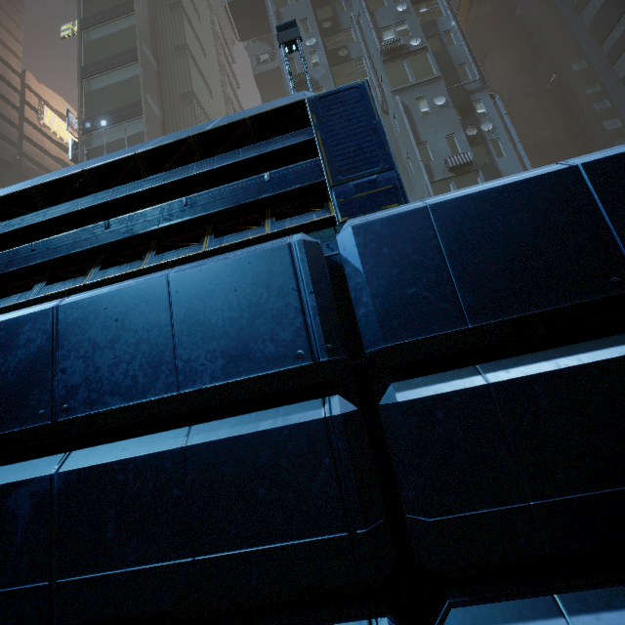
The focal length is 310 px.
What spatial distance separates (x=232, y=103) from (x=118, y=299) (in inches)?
2127

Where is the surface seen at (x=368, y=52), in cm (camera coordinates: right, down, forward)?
(381, -1767, 2122)

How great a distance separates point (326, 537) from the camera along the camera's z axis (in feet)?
4.54

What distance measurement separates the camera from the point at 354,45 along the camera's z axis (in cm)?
2180

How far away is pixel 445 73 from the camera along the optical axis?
65.9ft

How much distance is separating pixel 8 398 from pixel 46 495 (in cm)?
61

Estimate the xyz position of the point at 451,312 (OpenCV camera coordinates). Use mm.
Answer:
(676, -2, 1518)

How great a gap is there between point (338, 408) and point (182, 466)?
32.8 inches

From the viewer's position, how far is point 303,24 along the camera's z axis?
21.2 metres

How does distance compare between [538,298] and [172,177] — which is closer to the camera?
[538,298]

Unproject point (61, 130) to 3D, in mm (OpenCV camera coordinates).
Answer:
(-39279, -28449, 48812)

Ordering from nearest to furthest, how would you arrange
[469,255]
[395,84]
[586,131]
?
[469,255], [395,84], [586,131]

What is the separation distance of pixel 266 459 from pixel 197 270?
109cm

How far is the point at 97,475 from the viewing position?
1.62 metres

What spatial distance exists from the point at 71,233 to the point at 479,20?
49.3 meters

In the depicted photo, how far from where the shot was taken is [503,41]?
1315 inches

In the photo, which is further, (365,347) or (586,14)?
(586,14)

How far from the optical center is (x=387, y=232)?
1.66 m

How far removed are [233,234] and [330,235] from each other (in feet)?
2.45

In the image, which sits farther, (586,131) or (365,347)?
(586,131)

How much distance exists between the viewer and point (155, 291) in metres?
1.81

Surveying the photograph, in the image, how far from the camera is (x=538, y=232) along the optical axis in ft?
5.04

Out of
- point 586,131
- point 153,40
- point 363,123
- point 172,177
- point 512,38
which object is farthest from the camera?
point 512,38
